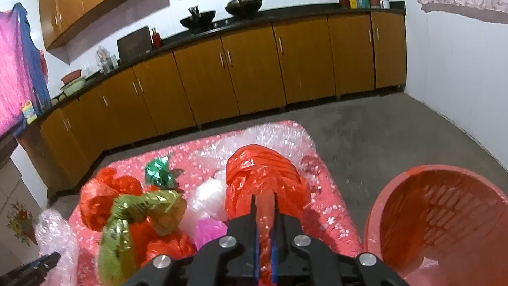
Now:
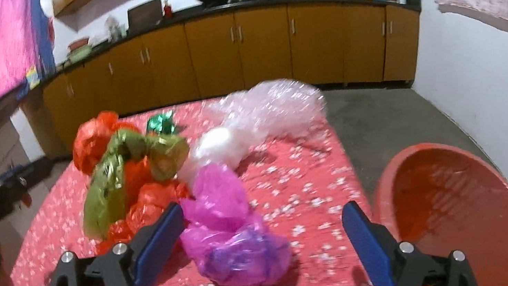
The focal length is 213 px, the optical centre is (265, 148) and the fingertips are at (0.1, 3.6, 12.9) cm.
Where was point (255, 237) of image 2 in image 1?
out of view
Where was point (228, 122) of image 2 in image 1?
[220, 174]
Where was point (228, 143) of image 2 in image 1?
[222, 194]
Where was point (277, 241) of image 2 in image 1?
out of view
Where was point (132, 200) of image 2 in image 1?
[141, 257]
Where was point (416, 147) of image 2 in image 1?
[407, 173]
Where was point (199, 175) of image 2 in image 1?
[198, 228]
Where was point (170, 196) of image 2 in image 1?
[174, 251]
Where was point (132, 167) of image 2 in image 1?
[137, 228]
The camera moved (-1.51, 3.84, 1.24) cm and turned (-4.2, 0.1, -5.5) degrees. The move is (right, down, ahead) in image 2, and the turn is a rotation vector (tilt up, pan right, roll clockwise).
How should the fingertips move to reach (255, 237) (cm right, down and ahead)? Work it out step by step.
In image 1: out of view, so can't triangulate
Depth by eye ≈ 13.8 cm
Right of the camera ≈ -0.7 cm
Down from the camera ≈ 6.2 cm
From the fingertips = (right, down, depth) − fingertips = (-0.7, 6.2, 13.8) − (0.1, 3.6, 12.9) = (-0.8, 2.6, 0.9) cm
Between the fingers? no
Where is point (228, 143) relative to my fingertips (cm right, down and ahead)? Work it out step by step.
In image 1: (222, 194)
Lens distortion: small
Corrected for the turn = (222, 194) rotated by (4.2, -0.1, 5.5) degrees = (219, 174)
Parallax in y = 174 − 143 = 31 px
Pixels from centre = 174 − 148 = 26 px
Depth = (focal length × move down − pixels from centre × move ahead) / parallax = (213 × 3.84 − 26 × 1.24) / 31 = (817.92 − 32.24) / 31 = 785.68 / 31 = 25.3 cm
Right of the camera = (x − centre x) × depth / focal length = (228 − 265) × 25.3 / 213 = -4.4 cm
Down from the camera = (y − centre y) × depth / focal length = (143 − 148) × 25.3 / 213 = -0.6 cm
From the fingertips = (right, down, depth) − fingertips = (-4.4, -0.6, 25.3) − (0.1, 3.6, 12.9) = (-4.5, -4.2, 12.4) cm
Between the fingers? no
